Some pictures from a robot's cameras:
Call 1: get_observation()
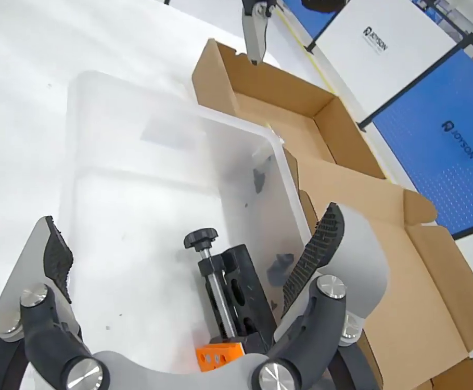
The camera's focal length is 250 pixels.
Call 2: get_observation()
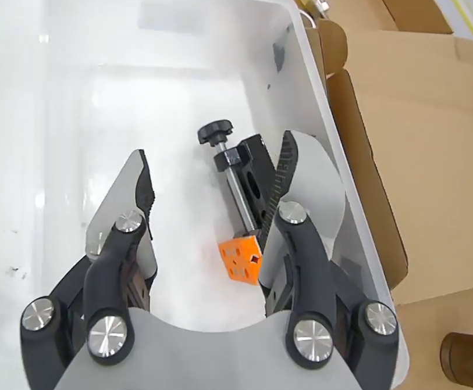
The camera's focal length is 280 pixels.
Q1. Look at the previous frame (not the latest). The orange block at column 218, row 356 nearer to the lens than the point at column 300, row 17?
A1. Yes.

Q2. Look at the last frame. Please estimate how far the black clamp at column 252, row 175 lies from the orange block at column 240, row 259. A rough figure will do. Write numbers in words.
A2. Seven centimetres.

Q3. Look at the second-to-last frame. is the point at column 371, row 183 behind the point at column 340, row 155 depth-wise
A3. No.

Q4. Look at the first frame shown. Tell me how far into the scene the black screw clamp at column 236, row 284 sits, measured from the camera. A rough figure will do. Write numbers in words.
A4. Twenty centimetres.

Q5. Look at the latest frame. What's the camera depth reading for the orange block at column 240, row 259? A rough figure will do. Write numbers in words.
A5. Twenty-two centimetres.

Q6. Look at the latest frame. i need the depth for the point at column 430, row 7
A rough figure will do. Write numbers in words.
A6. Forty centimetres.

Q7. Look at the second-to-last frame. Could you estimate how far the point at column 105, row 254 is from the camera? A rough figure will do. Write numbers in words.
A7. Twenty centimetres.

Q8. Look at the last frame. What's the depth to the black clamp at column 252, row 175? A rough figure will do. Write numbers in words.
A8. Twenty-four centimetres.

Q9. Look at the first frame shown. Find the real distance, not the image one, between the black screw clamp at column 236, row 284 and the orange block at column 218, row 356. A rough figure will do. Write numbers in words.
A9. Six centimetres.

